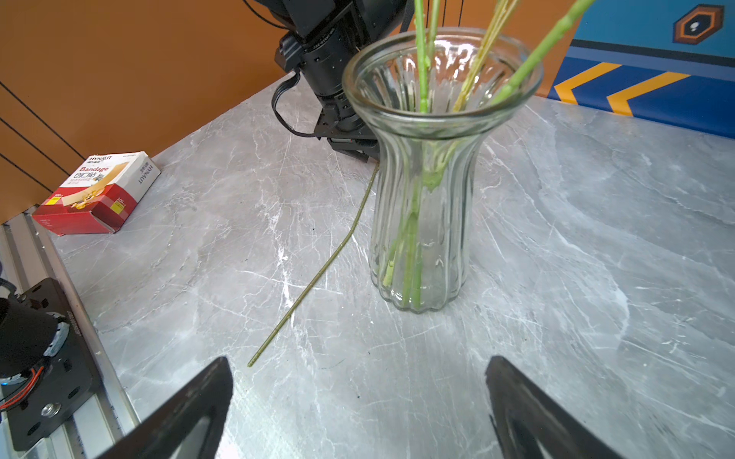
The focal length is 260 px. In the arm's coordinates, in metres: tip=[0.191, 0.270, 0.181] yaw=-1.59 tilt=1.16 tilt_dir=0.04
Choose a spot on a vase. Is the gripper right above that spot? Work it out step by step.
Vase: pixel (430, 144)
Going straight down, the gripper lands at: (382, 414)
Error right in the image ~ 0.039 m
Error up in the image ~ 0.084 m
Image right, in the arm's axes = (cos(yaw), sin(yaw)) = (cos(-1.59), sin(-1.59)) = (-0.019, -1.000)
Image up, in the arm's axes = (-sin(yaw), cos(yaw)) = (1.000, -0.019)
Move = error right * image right + error up * image up = 0.039 * (-0.019, -1.000) + 0.084 * (1.000, -0.019) = (0.083, -0.041) m
New position = tip + move = (0.191, 0.270) + (0.083, -0.041) = (0.274, 0.229) m
Length of the move = sqrt(0.083**2 + (-0.041)**2) = 0.093 m
Lined up (within 0.02 m)? 0.093 >= 0.02, so no
